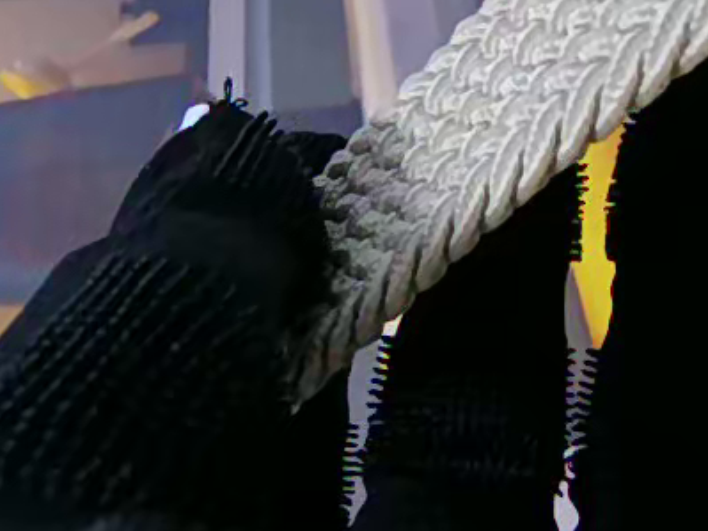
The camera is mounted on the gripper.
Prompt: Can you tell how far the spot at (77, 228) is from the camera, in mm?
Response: 597

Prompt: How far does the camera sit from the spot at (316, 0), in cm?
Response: 71.4

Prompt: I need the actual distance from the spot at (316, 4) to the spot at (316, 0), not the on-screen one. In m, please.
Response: 0.004

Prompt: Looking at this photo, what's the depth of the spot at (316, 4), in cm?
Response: 71.1

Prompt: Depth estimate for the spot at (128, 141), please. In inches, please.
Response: 25.2

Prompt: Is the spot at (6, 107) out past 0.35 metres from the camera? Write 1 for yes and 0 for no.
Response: 1

